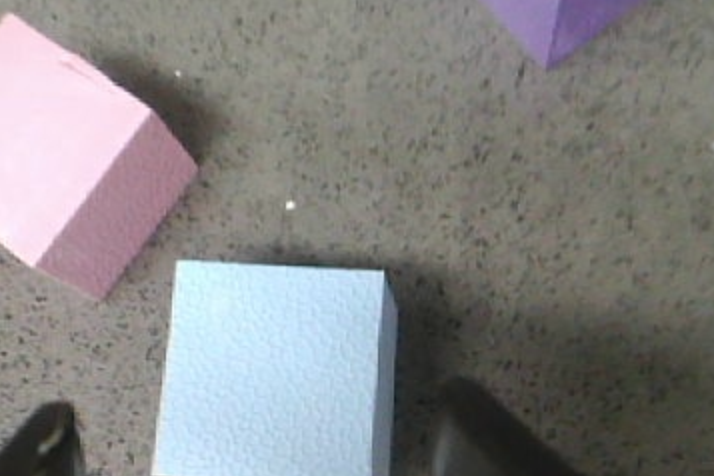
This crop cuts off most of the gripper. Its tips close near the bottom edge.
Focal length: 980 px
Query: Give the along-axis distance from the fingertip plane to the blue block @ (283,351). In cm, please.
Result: 14 centimetres
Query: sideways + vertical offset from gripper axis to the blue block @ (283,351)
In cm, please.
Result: right 1 centimetre and down 6 centimetres
